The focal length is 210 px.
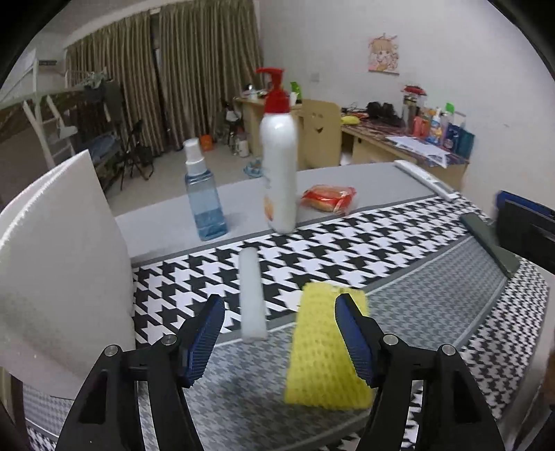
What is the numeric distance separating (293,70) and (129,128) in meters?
2.633

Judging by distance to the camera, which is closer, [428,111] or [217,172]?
[428,111]

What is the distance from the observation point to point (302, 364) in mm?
144

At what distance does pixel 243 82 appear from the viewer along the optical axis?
109.05 inches

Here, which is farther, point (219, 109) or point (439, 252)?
point (219, 109)

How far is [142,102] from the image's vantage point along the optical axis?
2301mm

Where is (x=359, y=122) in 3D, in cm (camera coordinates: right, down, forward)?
(42.0, -61.8, 93.3)

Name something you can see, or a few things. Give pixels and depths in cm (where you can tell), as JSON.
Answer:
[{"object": "yellow foam net", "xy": [326, 343]}, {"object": "white foam stick", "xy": [252, 295], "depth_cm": 20.5}]

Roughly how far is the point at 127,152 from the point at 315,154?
2.421 metres

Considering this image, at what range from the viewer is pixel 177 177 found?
7.307ft

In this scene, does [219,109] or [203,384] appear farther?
[219,109]

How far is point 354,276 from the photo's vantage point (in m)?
0.225

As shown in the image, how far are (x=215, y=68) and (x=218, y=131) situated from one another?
112.3cm

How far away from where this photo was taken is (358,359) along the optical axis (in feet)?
0.245

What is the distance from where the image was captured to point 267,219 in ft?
0.928

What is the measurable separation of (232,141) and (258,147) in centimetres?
51.9

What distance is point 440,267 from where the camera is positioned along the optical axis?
0.739 ft

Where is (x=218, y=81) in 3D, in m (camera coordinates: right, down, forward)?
(-0.977, -2.570, 2.621)
